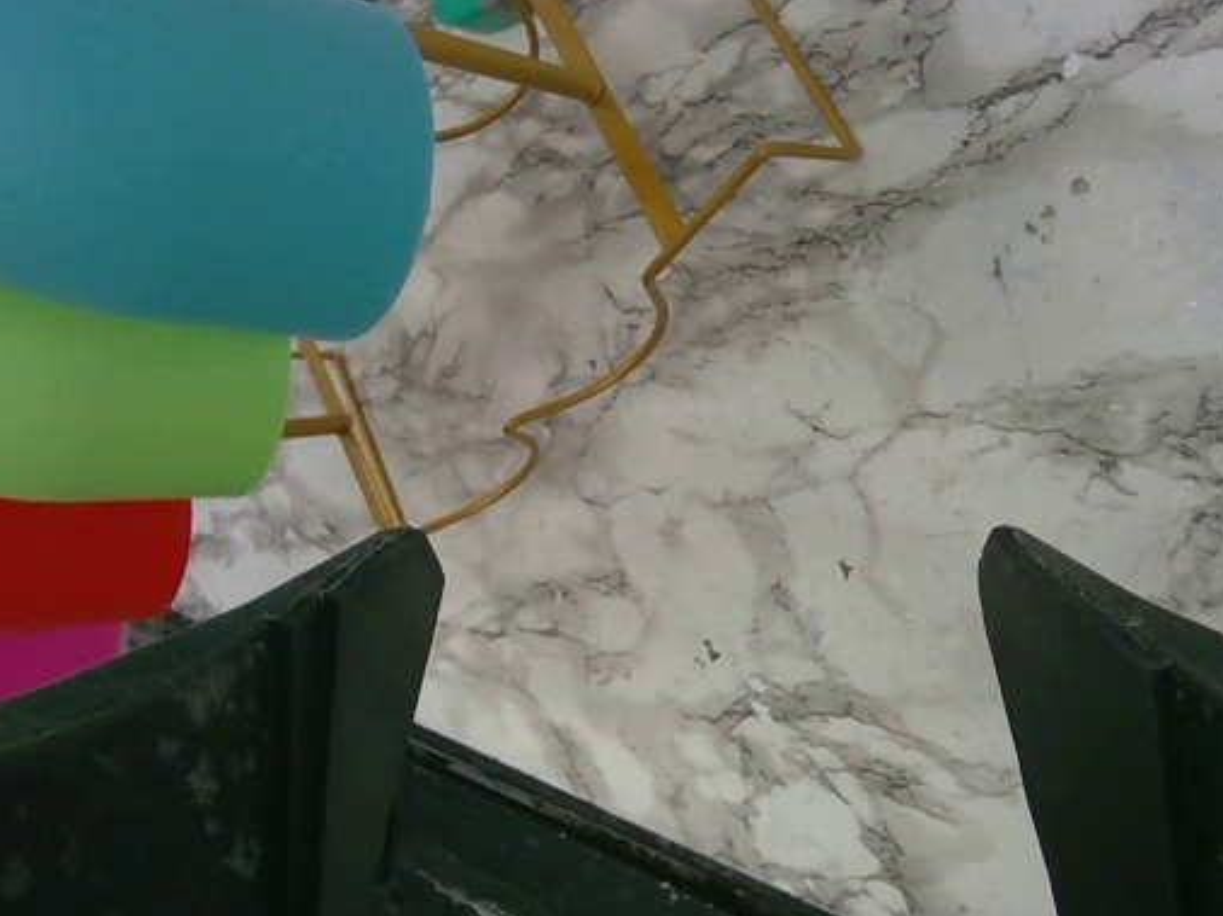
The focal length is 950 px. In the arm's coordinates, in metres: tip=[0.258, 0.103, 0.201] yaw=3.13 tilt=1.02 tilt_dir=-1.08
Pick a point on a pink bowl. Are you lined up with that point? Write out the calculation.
Pink bowl: at (10, 665)
Going straight down, the gripper lands at: (1097, 468)
Offset right in the picture ≈ -0.286 m
Offset up in the picture ≈ -0.061 m
Picture right, in the arm's axes = (cos(yaw), sin(yaw)) = (cos(3.13), sin(3.13)) = (-1.000, 0.012)
Picture up, in the arm's axes = (-sin(yaw), cos(yaw)) = (-0.012, -1.000)
Move = offset right * picture right + offset up * picture up = -0.286 * (-1.000, 0.012) + (-0.061) * (-0.012, -1.000) = (0.287, 0.058) m
New position = tip + move = (0.258, 0.103) + (0.287, 0.058) = (0.545, 0.161) m
Distance to move = sqrt(0.287^2 + 0.058^2) = 0.293 m
Lined up (within 0.02 m)? 0.293 >= 0.02, so no
